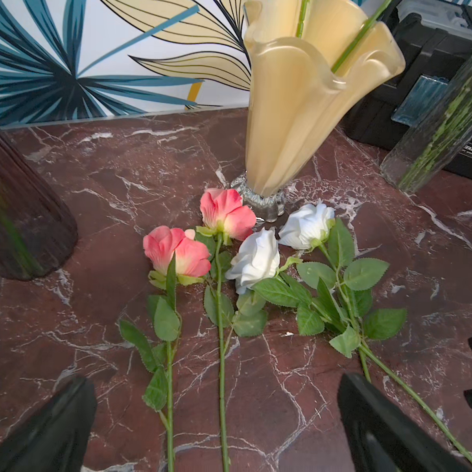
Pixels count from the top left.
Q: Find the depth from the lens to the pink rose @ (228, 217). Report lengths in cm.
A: 34.7
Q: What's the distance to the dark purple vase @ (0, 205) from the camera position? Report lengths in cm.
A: 23.6
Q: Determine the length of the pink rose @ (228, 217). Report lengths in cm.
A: 7.9
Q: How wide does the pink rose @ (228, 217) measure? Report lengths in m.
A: 0.054
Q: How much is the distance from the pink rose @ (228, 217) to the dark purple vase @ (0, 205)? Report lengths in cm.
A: 23.7
